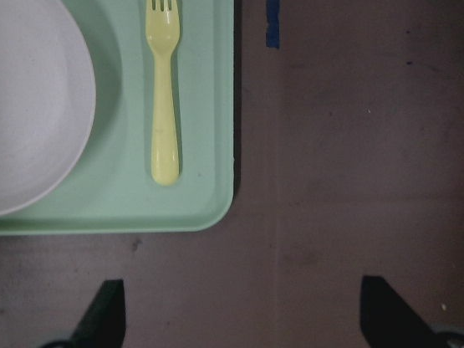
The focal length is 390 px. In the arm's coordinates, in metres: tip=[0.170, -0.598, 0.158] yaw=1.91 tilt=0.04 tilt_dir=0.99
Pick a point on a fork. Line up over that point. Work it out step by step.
Fork: at (162, 22)
Where the gripper would land: (223, 192)
Error right in the picture ~ -0.044 m
Error up in the picture ~ 0.134 m
Picture right, in the arm's axes = (cos(yaw), sin(yaw)) = (cos(1.91), sin(1.91)) = (-0.333, 0.943)
Picture up, in the arm's axes = (-sin(yaw), cos(yaw)) = (-0.943, -0.333)
Move = error right * picture right + error up * picture up = -0.044 * (-0.333, 0.943) + 0.134 * (-0.943, -0.333) = (-0.112, -0.086) m
New position = tip + move = (0.170, -0.598) + (-0.112, -0.086) = (0.058, -0.684) m
Distance to move = sqrt((-0.112)**2 + (-0.086)**2) = 0.141 m
Lined up already (within 0.02 m)? 0.141 >= 0.02, so no
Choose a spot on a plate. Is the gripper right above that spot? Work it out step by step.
Plate: at (30, 67)
Where the gripper would land: (223, 192)
Error right in the picture ~ -0.147 m
Error up in the picture ~ 0.104 m
Picture right, in the arm's axes = (cos(yaw), sin(yaw)) = (cos(1.91), sin(1.91)) = (-0.333, 0.943)
Picture up, in the arm's axes = (-sin(yaw), cos(yaw)) = (-0.943, -0.333)
Move = error right * picture right + error up * picture up = -0.147 * (-0.333, 0.943) + 0.104 * (-0.943, -0.333) = (-0.049, -0.173) m
New position = tip + move = (0.170, -0.598) + (-0.049, -0.173) = (0.121, -0.771) m
Distance to move = sqrt((-0.049)**2 + (-0.173)**2) = 0.180 m
Lined up (within 0.02 m)? 0.180 >= 0.02, so no
